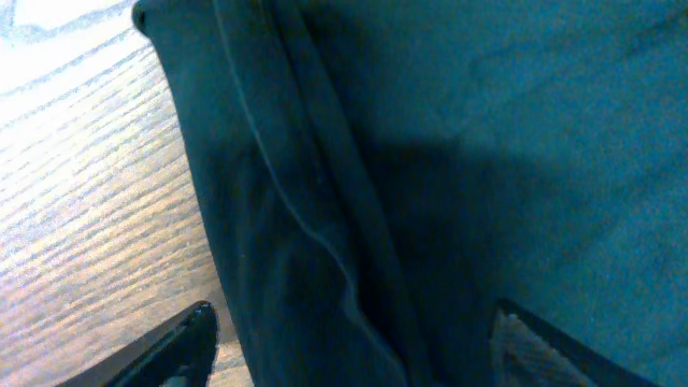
Query: In the gripper's own frame, what is the left/right and up/down move toward the garment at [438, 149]?
(A) 3 cm left, then 3 cm up
(B) 3 cm right, then 3 cm down
(C) 3 cm left, then 3 cm down
(D) 3 cm right, then 3 cm up
Result: (D) 3 cm right, then 3 cm up
